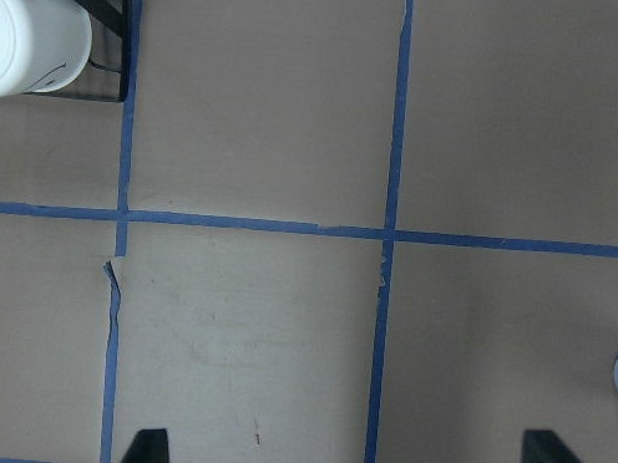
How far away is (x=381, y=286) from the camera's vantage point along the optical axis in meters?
0.52

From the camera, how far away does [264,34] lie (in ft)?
1.69

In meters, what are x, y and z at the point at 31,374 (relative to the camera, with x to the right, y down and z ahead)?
(-0.256, 0.132, 0.527)

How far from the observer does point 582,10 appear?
513 millimetres

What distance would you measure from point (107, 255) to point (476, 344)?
344 millimetres

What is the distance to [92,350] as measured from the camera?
1.725 ft

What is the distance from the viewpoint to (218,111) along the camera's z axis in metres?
0.52

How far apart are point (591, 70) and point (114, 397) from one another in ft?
1.71

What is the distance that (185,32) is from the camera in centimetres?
51.7

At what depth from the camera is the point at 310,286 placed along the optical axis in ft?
1.72

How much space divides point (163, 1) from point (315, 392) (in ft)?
1.25

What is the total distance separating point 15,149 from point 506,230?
45.1cm

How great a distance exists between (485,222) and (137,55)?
347 millimetres

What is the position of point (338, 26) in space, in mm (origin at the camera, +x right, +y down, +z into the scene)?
(26, -183, 515)

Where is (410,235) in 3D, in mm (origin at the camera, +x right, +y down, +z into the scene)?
(91, 4, 520)

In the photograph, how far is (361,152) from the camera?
1.701 ft

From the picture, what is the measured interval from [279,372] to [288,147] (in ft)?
0.67

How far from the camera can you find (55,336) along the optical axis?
52.6cm
